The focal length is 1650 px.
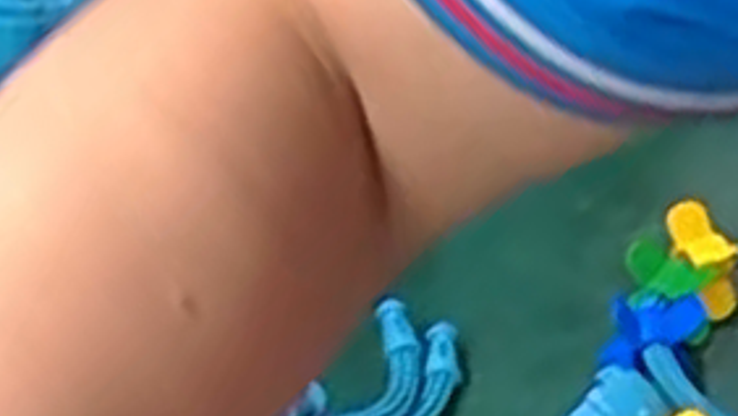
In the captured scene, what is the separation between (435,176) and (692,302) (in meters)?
0.447

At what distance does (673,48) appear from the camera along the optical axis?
0.263 meters

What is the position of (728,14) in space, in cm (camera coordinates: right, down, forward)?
(5.7, -3.1, 26.2)

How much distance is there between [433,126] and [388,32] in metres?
0.019

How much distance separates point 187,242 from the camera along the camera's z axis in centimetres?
27.9

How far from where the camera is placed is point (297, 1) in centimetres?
30.3

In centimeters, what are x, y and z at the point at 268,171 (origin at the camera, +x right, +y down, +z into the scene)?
(-1.8, -0.6, 29.3)

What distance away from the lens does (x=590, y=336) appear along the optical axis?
73.7 cm

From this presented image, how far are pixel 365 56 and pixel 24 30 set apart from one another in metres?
0.490

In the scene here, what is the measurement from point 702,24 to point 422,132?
63 millimetres

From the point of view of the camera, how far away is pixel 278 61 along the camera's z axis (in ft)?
0.970

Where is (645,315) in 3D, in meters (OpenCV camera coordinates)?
(0.124, 0.048, 0.737)

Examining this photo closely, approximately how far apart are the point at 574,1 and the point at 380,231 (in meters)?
0.072

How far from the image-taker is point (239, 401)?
29.1 cm

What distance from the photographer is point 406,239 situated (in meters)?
0.327

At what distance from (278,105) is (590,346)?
0.465 meters

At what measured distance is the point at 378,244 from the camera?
32.2 cm

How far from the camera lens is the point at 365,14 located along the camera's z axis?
0.301 metres
